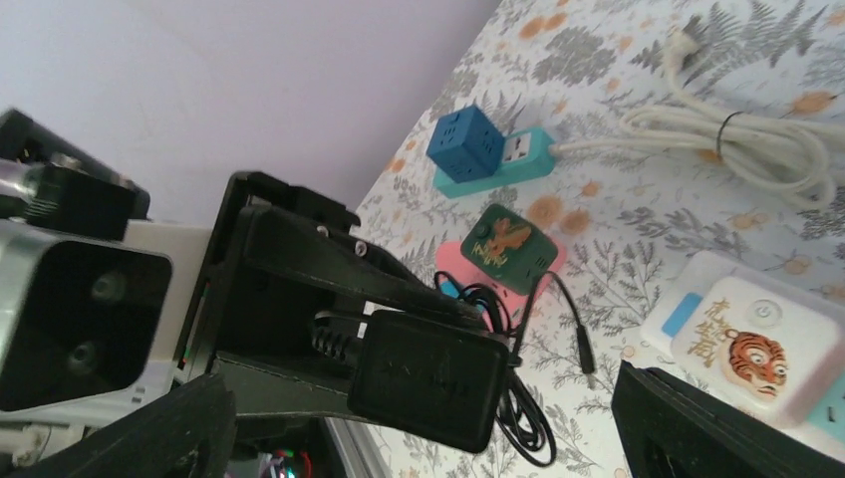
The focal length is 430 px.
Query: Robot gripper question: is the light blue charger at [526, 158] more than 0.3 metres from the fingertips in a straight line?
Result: Yes.
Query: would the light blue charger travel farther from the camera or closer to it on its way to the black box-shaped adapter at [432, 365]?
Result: closer
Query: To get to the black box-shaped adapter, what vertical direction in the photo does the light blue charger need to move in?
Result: down
